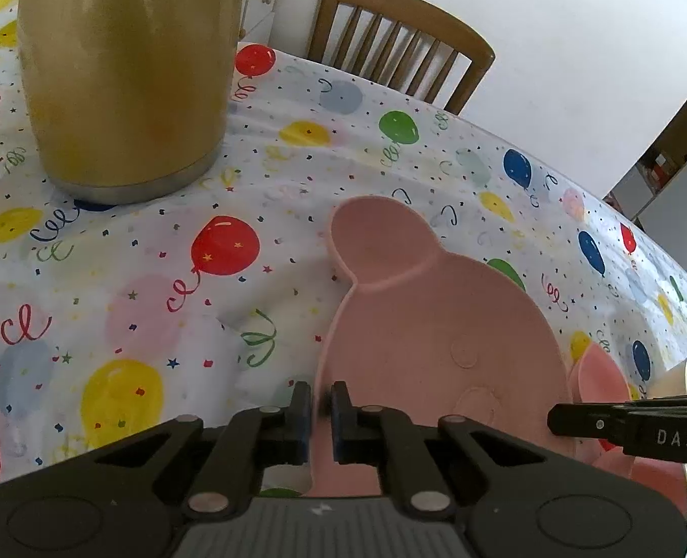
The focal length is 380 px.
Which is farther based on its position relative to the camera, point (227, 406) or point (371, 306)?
point (371, 306)

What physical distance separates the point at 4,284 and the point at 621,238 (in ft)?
2.05

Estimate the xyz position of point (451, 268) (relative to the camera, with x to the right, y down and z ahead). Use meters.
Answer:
(0.067, -0.007, 0.229)

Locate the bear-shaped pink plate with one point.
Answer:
(430,337)

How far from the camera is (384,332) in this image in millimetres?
203

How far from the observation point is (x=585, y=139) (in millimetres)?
1009

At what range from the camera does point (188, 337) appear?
0.17 meters

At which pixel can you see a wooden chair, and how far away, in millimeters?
[400, 39], 868 millimeters

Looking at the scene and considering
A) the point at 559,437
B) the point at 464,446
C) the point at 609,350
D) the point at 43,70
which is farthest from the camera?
the point at 609,350

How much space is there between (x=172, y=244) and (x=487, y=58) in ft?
2.86

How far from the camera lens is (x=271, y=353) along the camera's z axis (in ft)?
0.60

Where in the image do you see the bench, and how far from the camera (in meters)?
(132,287), 0.173 meters

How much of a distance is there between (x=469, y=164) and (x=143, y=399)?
340mm

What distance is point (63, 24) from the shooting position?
0.11 meters

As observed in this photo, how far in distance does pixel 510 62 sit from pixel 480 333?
100.0 centimetres

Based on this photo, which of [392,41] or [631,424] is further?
[392,41]

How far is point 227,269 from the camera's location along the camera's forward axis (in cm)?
19.7

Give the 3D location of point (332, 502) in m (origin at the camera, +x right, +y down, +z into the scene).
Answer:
(-0.001, 0.038, 0.057)

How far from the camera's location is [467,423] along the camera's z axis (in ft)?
0.30

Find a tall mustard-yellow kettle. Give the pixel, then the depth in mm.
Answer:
(121, 75), 144 mm

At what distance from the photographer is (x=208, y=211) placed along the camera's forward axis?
0.692ft
